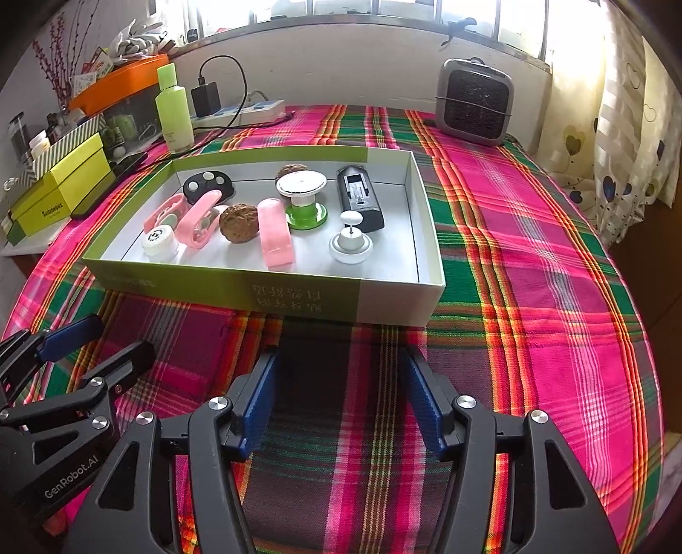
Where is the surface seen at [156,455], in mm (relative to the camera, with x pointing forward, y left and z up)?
(50, 53, -49)

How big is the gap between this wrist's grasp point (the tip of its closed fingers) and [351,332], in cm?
1.4

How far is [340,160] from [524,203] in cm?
19.7

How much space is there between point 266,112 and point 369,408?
44.4cm

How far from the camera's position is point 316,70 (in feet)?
1.429

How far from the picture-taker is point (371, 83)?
1.480ft

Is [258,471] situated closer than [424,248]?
Yes

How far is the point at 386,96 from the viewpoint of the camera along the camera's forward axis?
1.543 feet

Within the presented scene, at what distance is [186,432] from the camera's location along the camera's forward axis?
6.3 cm

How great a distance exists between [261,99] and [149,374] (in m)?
0.546

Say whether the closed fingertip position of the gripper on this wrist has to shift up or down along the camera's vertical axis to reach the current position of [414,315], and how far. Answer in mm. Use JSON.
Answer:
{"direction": "up", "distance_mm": 22}

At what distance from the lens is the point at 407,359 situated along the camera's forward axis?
11.0cm

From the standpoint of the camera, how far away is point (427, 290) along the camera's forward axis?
0.357 ft

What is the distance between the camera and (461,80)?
0.256m

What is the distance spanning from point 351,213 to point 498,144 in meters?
0.346

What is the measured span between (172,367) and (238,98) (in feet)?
2.091

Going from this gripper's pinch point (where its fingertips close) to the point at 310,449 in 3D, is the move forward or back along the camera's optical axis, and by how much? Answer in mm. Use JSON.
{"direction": "back", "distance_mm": 32}

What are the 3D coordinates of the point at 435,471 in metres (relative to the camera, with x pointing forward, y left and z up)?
(0.089, -0.043, -0.082)

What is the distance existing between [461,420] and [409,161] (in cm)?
19.1

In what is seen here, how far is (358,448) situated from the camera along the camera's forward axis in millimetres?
98

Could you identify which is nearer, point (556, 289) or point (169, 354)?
point (169, 354)

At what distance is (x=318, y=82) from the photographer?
1.506ft

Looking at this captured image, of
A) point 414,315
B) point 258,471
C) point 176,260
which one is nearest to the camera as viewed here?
point 258,471

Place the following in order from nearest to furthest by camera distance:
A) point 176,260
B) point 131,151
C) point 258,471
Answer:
point 258,471 < point 176,260 < point 131,151

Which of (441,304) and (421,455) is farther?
(441,304)

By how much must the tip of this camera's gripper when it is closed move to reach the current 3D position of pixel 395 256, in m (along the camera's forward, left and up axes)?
(0.035, -0.035, 0.056)

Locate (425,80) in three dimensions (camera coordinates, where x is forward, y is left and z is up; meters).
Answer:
(0.424, -0.191, 0.455)
